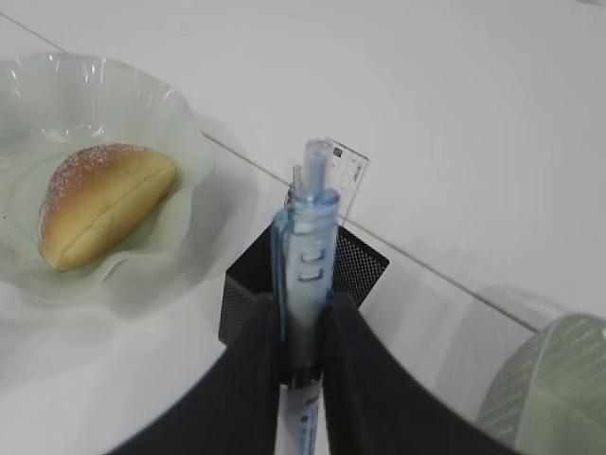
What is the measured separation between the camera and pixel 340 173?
0.27m

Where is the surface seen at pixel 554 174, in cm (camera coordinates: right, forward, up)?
(27.0, 50.7, 3.7)

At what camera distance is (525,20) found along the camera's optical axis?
0.67m

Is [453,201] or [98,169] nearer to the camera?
[98,169]

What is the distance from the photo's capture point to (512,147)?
1.707ft

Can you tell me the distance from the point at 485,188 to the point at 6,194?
43.9 centimetres

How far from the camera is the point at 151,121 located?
406 mm

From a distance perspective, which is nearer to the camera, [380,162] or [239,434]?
[239,434]

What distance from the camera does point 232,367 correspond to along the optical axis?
8.3 cm

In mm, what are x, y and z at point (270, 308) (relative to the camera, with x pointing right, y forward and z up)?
(-8, 106, -23)

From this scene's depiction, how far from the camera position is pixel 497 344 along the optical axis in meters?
0.39

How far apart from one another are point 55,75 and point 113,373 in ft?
0.83

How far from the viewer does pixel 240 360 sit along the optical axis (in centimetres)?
8.5

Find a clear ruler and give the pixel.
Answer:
(346, 180)

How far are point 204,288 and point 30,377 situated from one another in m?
0.13

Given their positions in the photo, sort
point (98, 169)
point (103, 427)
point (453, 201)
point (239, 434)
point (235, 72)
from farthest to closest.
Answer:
point (235, 72), point (453, 201), point (98, 169), point (103, 427), point (239, 434)

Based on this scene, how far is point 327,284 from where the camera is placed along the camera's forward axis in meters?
0.11

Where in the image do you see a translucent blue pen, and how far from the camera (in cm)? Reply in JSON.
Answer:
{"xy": [304, 274], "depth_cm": 10.9}

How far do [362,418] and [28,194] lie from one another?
393mm
